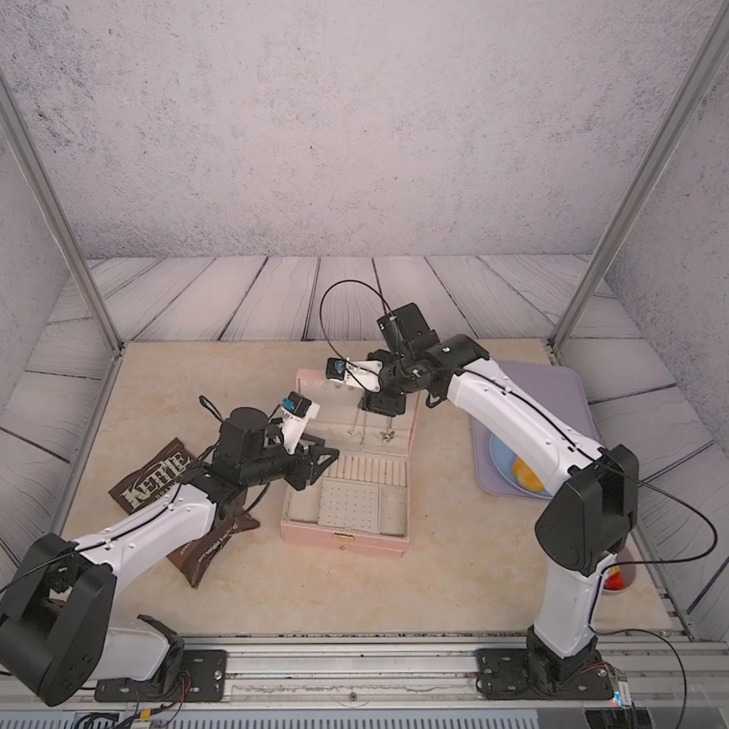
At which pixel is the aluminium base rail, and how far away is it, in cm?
(264, 675), 75.7 cm
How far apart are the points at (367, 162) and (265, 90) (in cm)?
23.0
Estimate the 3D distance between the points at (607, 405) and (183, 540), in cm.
99.3
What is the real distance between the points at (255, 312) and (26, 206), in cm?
52.8
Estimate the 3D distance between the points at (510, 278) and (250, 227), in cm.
62.7
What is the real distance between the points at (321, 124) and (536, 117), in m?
0.394
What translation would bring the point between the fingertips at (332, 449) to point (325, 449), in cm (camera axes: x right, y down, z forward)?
-1.5, -0.7, -5.4
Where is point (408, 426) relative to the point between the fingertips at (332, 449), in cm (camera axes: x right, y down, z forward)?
15.0, -3.2, 7.9
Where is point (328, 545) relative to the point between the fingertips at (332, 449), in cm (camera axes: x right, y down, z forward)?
-0.6, 18.9, 5.6
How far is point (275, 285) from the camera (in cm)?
113.7
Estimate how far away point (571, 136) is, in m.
0.880
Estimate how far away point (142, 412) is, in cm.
110.5
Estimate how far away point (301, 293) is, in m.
1.157
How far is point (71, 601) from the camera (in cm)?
42.4
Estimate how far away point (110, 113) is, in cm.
84.7
